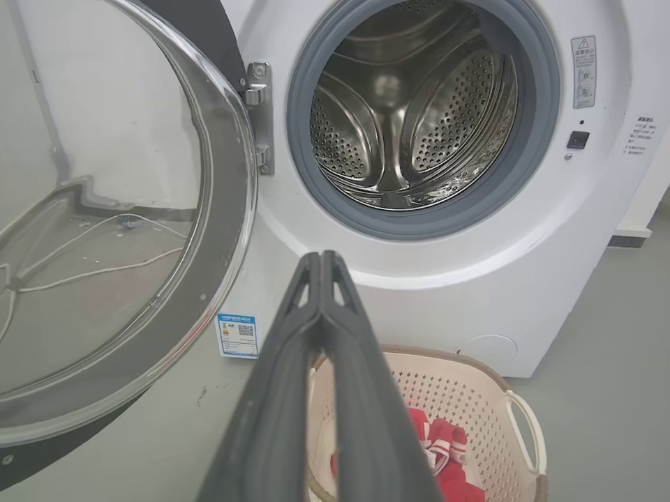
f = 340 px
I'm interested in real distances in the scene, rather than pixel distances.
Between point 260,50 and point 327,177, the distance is 0.183 meters.
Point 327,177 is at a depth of 0.496 meters.
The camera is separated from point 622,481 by 0.547 meters.
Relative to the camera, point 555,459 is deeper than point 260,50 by 0.177 meters.
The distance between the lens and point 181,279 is 0.348 meters.
